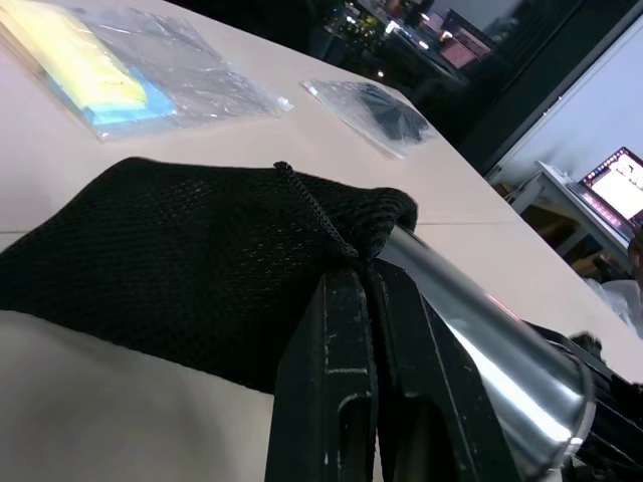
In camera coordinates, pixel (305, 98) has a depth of 50cm.
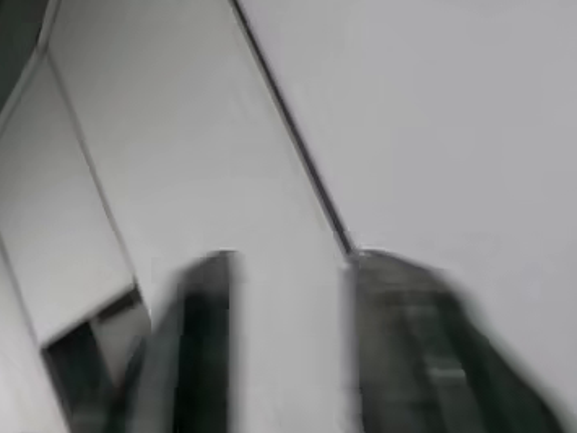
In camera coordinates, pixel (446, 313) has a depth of 8cm.
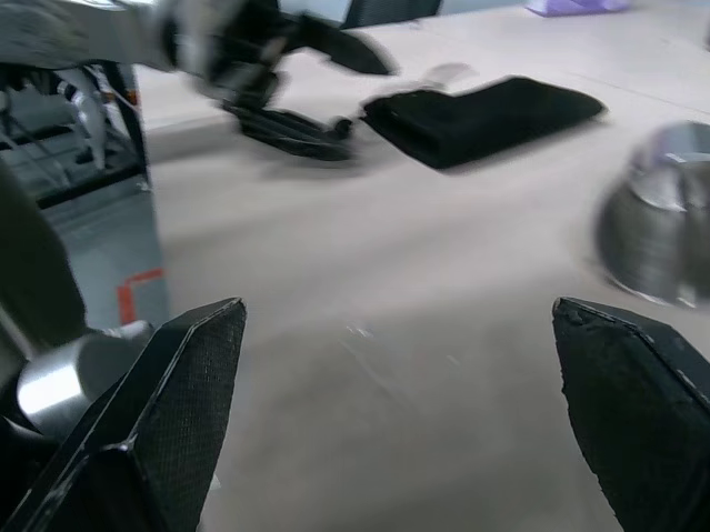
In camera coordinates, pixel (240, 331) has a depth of 10cm.
